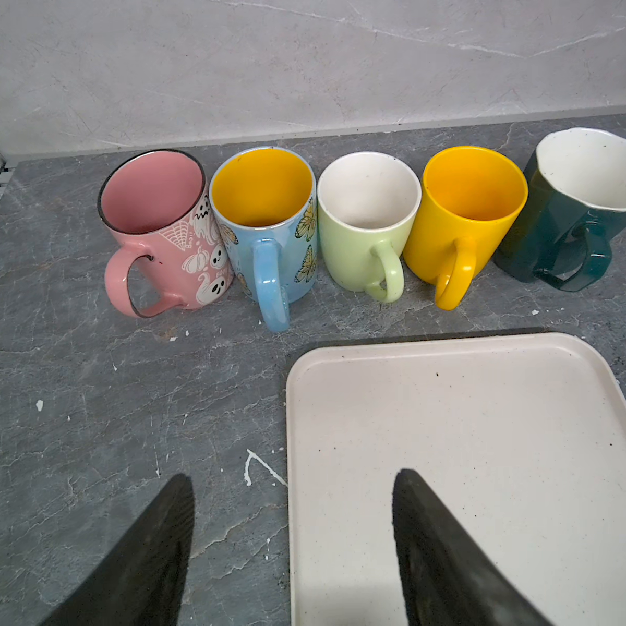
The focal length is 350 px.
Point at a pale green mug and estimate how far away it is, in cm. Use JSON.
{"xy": [368, 185], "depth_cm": 31.6}
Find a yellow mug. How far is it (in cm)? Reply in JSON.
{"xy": [472, 181], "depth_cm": 31.8}
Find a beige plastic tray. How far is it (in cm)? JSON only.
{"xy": [504, 416], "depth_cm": 28.8}
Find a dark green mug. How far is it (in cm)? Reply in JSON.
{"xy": [594, 179], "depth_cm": 29.8}
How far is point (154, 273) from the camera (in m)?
0.297
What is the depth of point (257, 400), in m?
0.312
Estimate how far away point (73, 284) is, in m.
0.388
